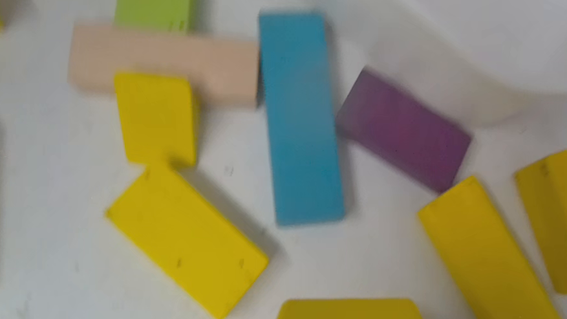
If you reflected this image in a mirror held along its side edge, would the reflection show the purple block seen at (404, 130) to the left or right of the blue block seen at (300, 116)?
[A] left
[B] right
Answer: A
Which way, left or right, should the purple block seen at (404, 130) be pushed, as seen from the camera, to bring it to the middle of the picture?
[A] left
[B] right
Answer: A
